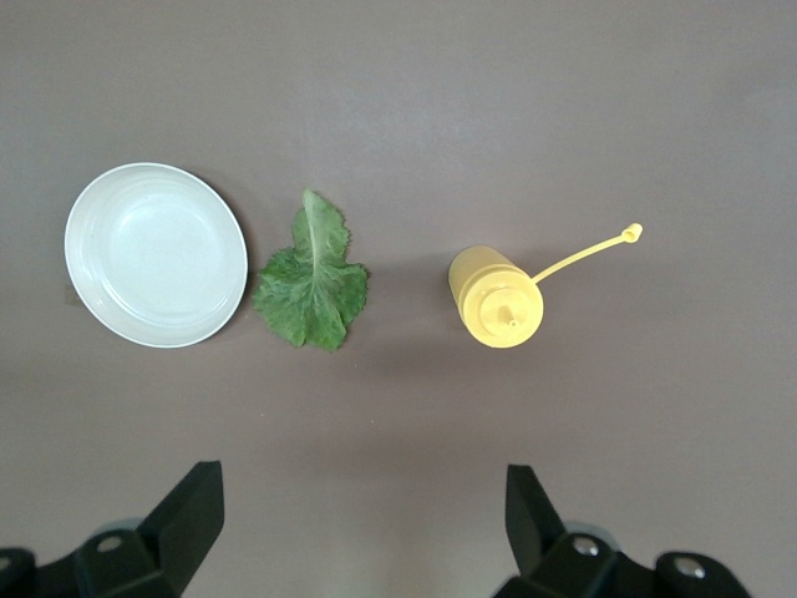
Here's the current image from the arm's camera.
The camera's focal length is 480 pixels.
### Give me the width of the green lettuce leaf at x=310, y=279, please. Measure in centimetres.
11.2 cm

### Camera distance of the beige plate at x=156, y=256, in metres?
0.529 m

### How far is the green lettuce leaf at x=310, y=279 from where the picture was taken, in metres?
0.516 m

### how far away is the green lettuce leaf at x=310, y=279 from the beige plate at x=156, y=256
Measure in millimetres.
176 mm

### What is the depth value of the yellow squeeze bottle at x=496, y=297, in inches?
14.1 in

